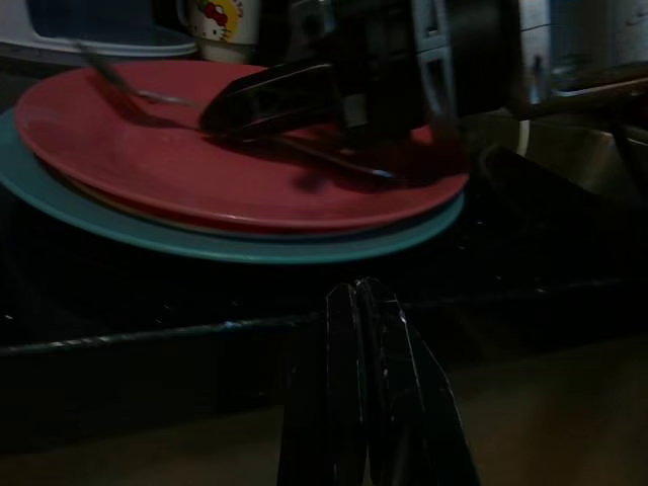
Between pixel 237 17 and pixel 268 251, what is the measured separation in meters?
0.40

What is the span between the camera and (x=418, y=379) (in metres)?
0.07

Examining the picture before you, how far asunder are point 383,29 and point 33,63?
33.2 centimetres

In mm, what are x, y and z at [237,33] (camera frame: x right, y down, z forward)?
(-99, -232, 454)

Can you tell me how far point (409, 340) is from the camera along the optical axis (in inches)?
3.02

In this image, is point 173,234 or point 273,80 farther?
point 273,80

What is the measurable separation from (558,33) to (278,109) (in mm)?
113

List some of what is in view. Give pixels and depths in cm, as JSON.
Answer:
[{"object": "mug", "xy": [218, 20], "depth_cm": 44.3}]

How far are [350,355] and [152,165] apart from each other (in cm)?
14.8

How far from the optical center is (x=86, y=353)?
121mm

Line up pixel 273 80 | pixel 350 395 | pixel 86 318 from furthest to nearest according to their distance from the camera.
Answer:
pixel 273 80, pixel 86 318, pixel 350 395

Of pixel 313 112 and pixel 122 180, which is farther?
pixel 313 112

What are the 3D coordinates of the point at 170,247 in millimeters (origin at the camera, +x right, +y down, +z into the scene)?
(-48, 2, 127)

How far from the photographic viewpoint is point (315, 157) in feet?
0.72

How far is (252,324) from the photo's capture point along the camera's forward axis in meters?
0.13

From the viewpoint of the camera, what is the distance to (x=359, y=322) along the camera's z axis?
83mm

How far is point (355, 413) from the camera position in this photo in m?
0.07

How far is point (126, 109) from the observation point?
8.47 inches
